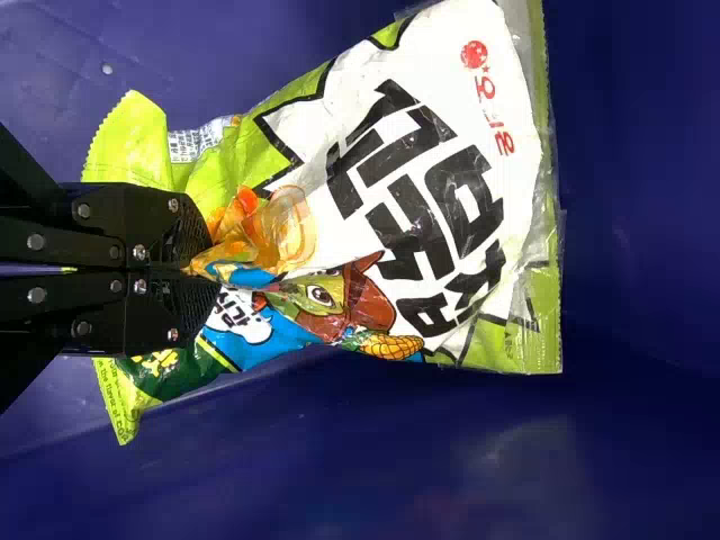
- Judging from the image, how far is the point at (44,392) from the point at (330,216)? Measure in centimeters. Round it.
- Close to 23 cm.
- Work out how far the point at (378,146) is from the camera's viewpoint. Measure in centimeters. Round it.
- Roughly 13 cm.
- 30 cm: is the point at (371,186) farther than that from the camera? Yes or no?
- no
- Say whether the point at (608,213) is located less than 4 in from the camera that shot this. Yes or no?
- no
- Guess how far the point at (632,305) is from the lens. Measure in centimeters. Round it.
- The point at (632,305) sits about 21 cm away.
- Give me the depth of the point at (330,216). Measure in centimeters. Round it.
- Estimated at 13 cm.
